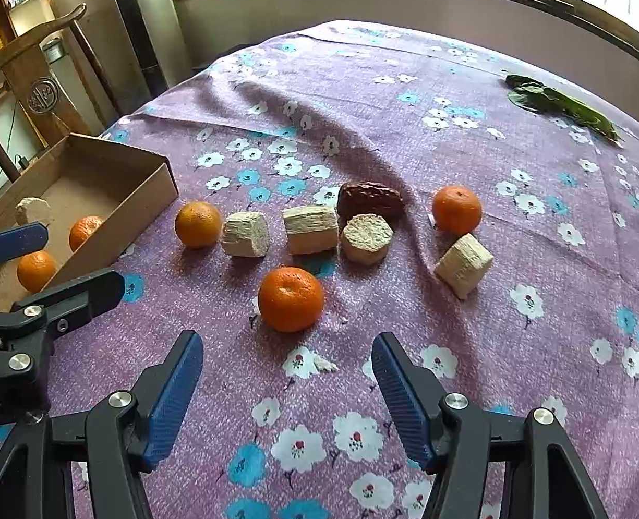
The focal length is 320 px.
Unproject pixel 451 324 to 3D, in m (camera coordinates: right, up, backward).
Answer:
(0.071, -0.034, -0.159)

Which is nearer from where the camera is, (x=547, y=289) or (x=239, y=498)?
(x=239, y=498)

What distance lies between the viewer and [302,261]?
0.653ft

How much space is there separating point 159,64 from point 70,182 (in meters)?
1.66

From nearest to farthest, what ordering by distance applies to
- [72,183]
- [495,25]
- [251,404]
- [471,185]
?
[251,404]
[471,185]
[72,183]
[495,25]

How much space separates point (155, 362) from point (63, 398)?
0.08 m

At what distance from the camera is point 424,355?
0.16 meters

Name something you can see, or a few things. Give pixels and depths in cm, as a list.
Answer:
- chunks (310, 228): 18.6 cm
- brown date (369, 200): 19.9 cm
- box (145, 200): 21.7 cm
- chunk (32, 210): 20.7 cm

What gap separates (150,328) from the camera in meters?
0.18

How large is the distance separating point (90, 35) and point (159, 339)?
2.17m

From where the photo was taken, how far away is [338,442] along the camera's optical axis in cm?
13.5

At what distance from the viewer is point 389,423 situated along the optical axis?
13.7 cm

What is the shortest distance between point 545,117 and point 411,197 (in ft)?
0.92

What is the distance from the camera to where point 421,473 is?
0.397 ft

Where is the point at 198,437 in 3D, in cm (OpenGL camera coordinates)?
(-5.9, -9.2, -13.6)

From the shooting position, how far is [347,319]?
0.557 ft

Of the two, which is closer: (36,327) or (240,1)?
(36,327)

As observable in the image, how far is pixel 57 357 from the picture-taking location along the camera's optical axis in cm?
16.1
